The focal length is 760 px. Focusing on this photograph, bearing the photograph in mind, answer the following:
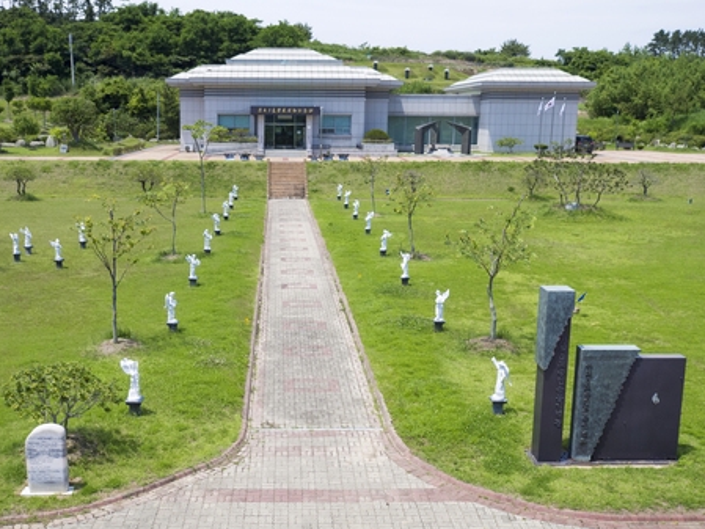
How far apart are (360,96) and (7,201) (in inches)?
1032

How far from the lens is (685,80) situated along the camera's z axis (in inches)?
3125

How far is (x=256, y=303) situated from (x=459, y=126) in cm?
3747

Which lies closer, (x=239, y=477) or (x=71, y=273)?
(x=239, y=477)

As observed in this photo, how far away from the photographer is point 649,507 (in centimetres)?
995

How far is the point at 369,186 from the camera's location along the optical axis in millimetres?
42837

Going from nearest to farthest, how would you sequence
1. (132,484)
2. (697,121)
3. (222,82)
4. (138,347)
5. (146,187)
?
(132,484)
(138,347)
(146,187)
(222,82)
(697,121)

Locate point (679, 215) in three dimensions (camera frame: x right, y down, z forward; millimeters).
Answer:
(14969, -2230, 35757)

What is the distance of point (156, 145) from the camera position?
5986 centimetres

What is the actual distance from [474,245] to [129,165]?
31.2 meters

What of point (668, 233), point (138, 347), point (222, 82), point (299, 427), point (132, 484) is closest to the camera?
point (132, 484)

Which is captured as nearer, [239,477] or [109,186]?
[239,477]

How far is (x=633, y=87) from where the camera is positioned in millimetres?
76889

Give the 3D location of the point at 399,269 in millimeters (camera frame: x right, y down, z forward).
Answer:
(1429, 145, 23286)

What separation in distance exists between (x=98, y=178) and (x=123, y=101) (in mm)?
26848

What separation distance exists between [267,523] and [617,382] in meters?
5.32

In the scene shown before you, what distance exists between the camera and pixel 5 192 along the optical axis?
130 feet

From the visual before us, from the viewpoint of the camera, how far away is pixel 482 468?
10.9 m

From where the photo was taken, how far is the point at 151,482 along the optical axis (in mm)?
10085

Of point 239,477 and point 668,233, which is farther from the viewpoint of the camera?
point 668,233

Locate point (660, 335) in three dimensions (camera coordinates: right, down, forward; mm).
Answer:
(6832, 1575, 17258)

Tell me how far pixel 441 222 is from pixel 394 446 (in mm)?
21987

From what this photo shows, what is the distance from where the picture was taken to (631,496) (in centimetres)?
1020
